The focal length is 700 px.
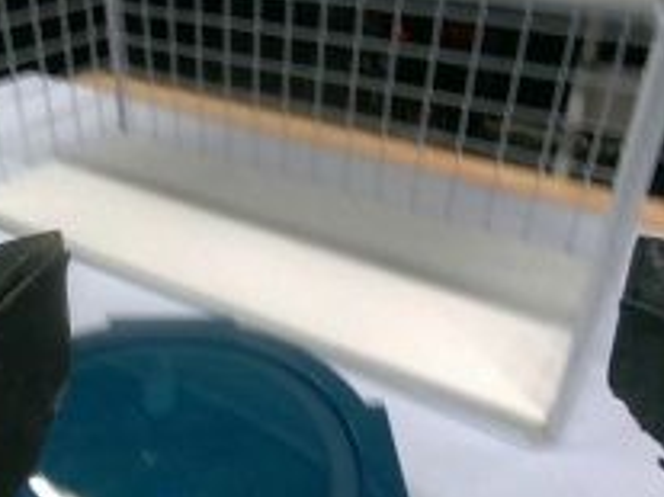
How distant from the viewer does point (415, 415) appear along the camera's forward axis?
328mm

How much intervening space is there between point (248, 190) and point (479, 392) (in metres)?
0.23

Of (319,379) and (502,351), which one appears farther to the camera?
(502,351)

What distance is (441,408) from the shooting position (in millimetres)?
333

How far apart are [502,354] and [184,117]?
40.8cm

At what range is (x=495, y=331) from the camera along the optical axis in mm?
367

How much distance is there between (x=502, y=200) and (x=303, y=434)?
34.2 centimetres

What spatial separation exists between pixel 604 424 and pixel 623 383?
25.5cm

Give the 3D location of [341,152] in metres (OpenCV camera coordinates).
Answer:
(0.007, -0.081, 0.587)

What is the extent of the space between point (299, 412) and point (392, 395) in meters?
0.12

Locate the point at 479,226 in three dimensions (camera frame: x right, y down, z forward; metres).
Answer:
(0.099, -0.015, 0.485)

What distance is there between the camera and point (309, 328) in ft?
1.18

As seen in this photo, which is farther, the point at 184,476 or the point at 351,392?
the point at 351,392

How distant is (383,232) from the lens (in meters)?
0.45

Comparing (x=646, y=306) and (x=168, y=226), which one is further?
(x=168, y=226)

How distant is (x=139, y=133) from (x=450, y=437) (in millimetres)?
413

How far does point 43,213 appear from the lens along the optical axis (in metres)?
0.45

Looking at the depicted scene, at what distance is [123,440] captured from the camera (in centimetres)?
21.5

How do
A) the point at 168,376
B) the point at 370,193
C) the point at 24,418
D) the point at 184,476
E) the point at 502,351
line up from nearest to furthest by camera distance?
the point at 24,418 → the point at 184,476 → the point at 168,376 → the point at 502,351 → the point at 370,193

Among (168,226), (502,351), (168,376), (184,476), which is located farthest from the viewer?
(168,226)

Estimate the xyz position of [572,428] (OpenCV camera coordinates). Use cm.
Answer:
(10.8, 8.2, 32.8)

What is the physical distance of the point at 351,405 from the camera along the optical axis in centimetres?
23.8

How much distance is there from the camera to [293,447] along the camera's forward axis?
0.22 meters
